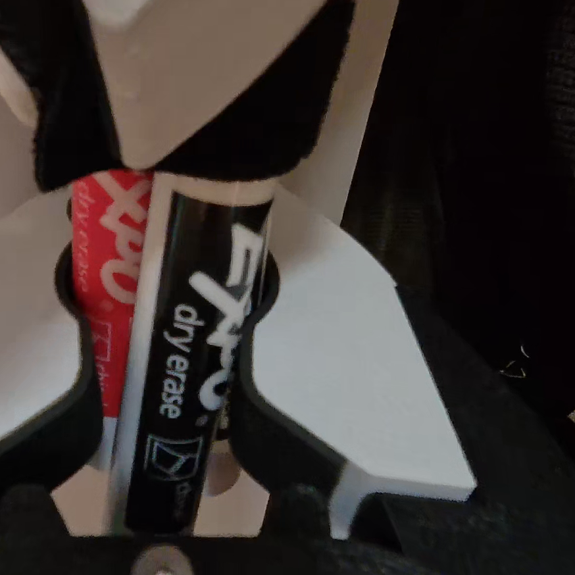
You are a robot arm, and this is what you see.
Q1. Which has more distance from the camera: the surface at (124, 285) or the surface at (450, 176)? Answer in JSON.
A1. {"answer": "surface at (450, 176)"}

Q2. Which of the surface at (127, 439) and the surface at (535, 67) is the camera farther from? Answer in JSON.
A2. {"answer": "surface at (535, 67)"}

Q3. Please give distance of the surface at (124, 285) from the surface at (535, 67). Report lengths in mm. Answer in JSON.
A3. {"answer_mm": 217}

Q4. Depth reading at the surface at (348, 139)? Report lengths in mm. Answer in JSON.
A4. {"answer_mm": 175}

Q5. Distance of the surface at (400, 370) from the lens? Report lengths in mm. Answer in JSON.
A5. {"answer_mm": 84}

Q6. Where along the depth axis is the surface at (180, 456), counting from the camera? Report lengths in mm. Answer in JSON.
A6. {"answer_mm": 87}

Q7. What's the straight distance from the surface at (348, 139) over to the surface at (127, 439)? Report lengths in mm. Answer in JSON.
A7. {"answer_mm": 123}

